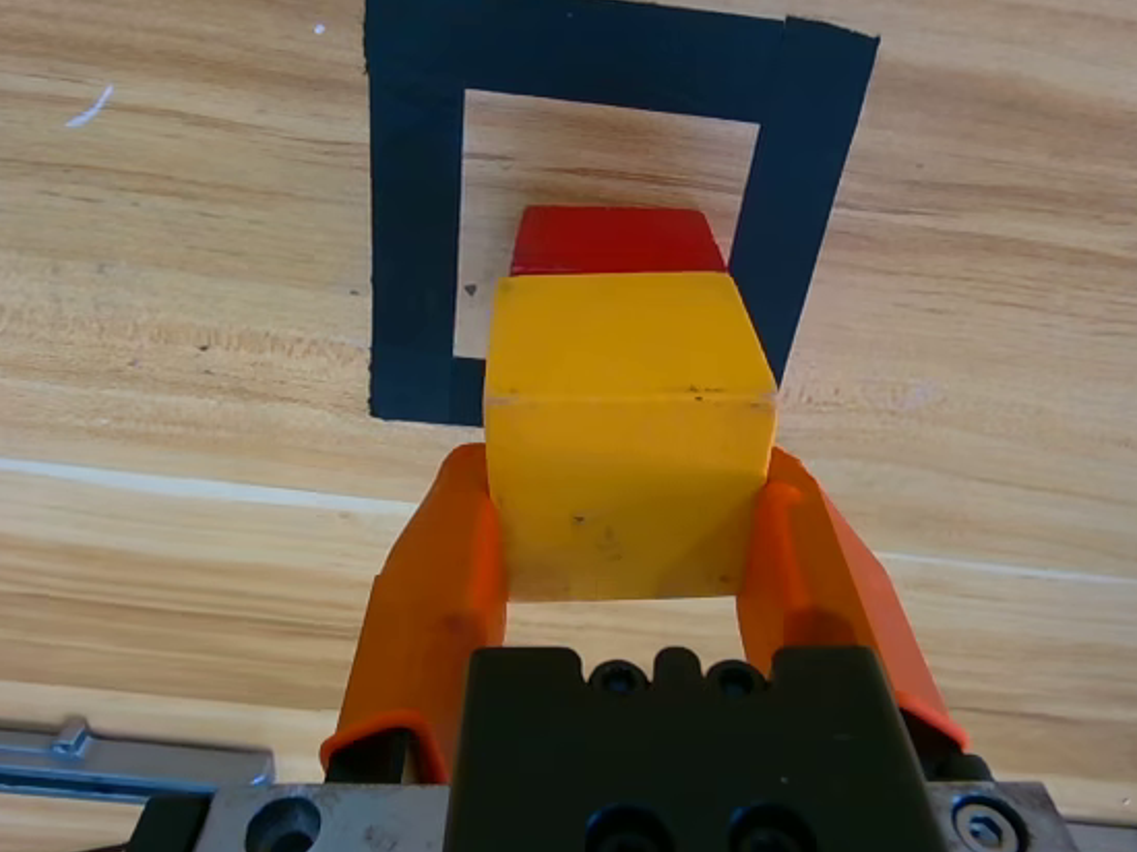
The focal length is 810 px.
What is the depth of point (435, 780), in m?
0.09
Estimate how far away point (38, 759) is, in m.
0.27
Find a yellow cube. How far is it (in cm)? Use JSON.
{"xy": [627, 433], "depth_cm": 11.8}
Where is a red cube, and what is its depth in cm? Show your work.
Pixel: (617, 242)
Endpoints: (515, 239), (714, 239)
Apparent span = 714 − 515 = 199 px
Physical span ≈ 4.0 cm
Depth = focal length × physical span ÷ apparent span = 810 × 4.0 ÷ 199 = 16.3 cm
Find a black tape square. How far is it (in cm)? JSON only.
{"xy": [414, 203], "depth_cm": 18.0}
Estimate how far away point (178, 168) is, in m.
0.18
